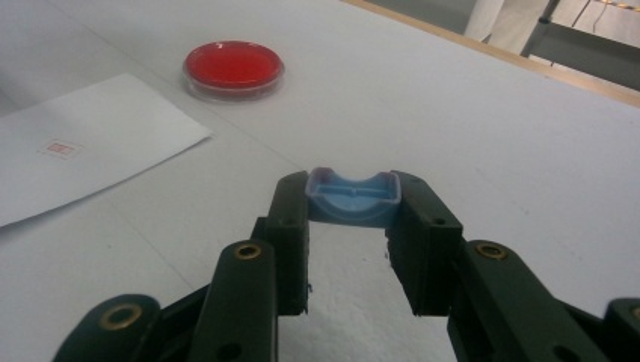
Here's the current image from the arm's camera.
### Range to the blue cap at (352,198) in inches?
3.2 inches

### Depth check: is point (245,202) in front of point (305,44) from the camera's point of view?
yes

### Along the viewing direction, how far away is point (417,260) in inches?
2.7 inches

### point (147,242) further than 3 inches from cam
yes

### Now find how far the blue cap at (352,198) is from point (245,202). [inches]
4.4 inches

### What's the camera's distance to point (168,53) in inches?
11.5 inches

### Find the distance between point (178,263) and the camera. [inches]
5.9 inches

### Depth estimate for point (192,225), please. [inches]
6.5 inches

